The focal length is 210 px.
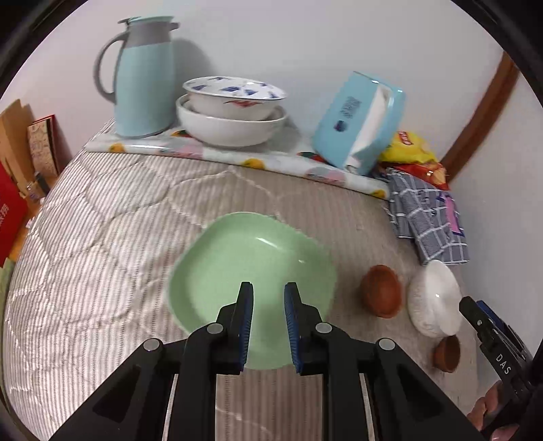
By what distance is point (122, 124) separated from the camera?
0.276 meters

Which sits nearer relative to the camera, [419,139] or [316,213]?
[316,213]

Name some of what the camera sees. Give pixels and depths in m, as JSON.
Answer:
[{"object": "tissue box", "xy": [360, 122], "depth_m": 0.299}, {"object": "patterned bowl", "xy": [234, 97], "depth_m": 0.238}, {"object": "larger white bowl", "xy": [231, 127], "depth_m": 0.263}, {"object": "striped cloth", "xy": [102, 237], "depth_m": 0.202}, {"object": "green dish", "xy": [253, 265], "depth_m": 0.223}, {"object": "blue thermos jug", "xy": [144, 78], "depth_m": 0.223}]

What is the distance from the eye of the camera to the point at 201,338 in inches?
2.74

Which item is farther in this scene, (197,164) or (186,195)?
(197,164)

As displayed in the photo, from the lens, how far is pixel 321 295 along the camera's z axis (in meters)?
0.189

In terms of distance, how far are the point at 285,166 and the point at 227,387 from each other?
0.312 metres

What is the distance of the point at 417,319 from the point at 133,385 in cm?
31.2

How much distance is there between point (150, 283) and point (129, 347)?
2.96 inches

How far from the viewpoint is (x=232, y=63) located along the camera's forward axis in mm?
320

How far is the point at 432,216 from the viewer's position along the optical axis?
342 mm

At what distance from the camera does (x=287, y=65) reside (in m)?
0.329

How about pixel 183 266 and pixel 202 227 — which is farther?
pixel 202 227

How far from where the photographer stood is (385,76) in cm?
31.8

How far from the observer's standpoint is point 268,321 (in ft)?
0.640

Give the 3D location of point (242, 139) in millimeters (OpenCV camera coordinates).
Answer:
(-38, -145, 290)

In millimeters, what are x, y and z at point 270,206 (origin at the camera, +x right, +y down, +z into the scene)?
(4, -41, 293)

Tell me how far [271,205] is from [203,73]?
338mm
